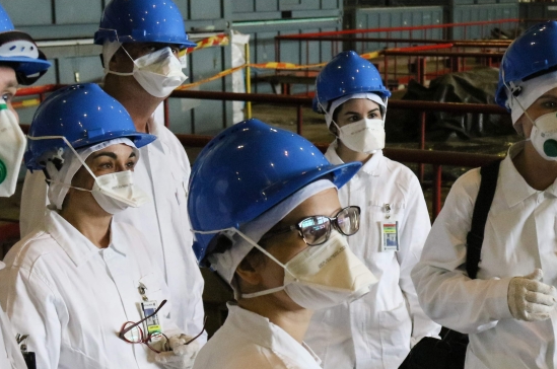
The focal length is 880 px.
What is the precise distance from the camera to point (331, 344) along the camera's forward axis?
141 inches

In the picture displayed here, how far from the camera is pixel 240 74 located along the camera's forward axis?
45.3 ft

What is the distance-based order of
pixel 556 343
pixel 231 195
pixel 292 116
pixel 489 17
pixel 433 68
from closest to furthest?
1. pixel 231 195
2. pixel 556 343
3. pixel 292 116
4. pixel 433 68
5. pixel 489 17

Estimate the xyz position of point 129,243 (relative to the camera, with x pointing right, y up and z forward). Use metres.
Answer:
(-0.53, -0.21, 3.18)

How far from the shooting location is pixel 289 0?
16.1 m

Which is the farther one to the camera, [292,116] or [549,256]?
[292,116]

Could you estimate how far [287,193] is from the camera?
70.7 inches

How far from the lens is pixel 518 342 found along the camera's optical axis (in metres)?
2.62

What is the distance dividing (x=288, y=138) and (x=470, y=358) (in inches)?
49.4

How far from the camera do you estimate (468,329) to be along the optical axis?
2.65 m

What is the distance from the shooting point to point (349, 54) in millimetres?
4121

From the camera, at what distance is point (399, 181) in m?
3.88

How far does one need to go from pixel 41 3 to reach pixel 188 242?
732cm

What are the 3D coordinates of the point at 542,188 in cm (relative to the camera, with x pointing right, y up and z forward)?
(85, -1, 279)

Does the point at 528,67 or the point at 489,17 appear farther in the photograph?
the point at 489,17

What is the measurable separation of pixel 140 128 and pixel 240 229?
2234mm

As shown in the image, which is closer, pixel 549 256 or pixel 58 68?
pixel 549 256

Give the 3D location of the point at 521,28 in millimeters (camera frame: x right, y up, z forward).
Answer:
(7044, 4507, 25321)

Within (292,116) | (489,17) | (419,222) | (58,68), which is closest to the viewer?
(419,222)

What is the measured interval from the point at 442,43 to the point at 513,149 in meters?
10.6

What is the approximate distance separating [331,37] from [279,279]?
45.2 ft

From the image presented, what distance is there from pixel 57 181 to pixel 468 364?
4.94 ft

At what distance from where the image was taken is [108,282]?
2757 millimetres
